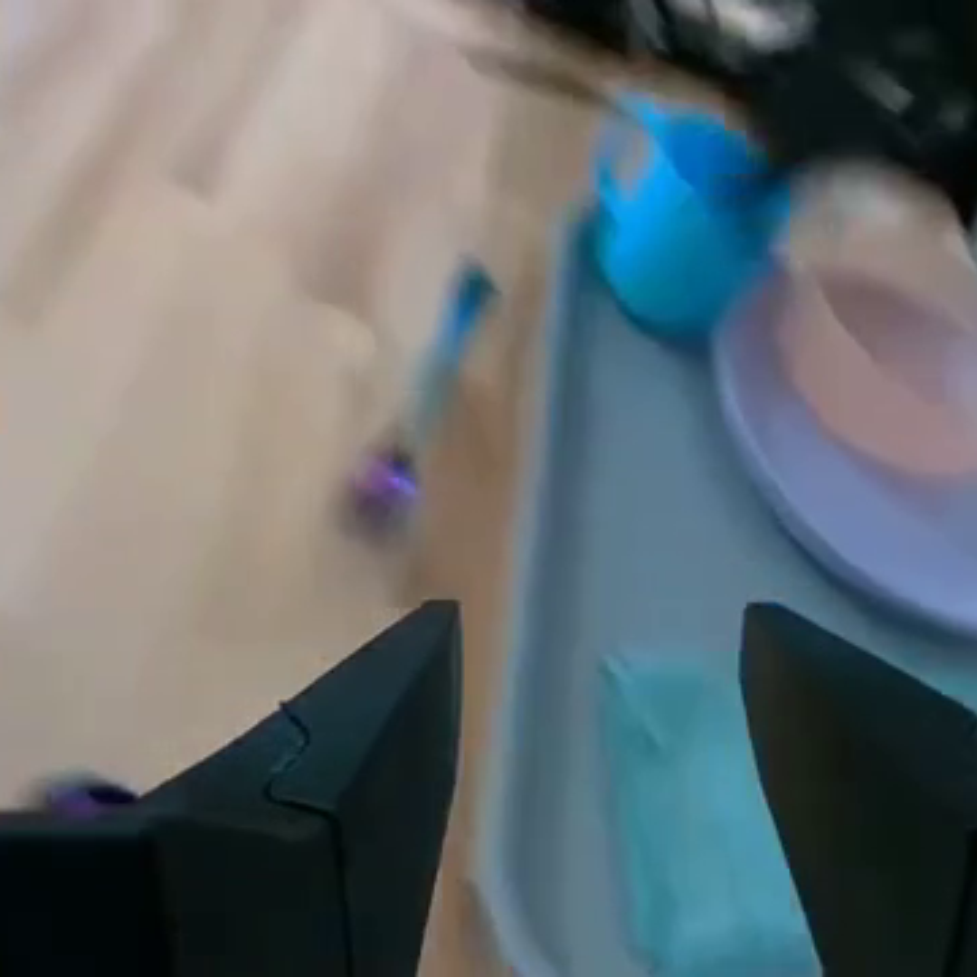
To bring the jaws onto the teal cloth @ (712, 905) vertically in the wrist view, the gripper should travel 0.20 m down.
Measured at the fingertips, my distance to the blue cup is 0.38 m.
Along the tool axis, the teal cloth sits beyond the tool tip by 0.16 m.
The teal cloth is positioned to the gripper's right.
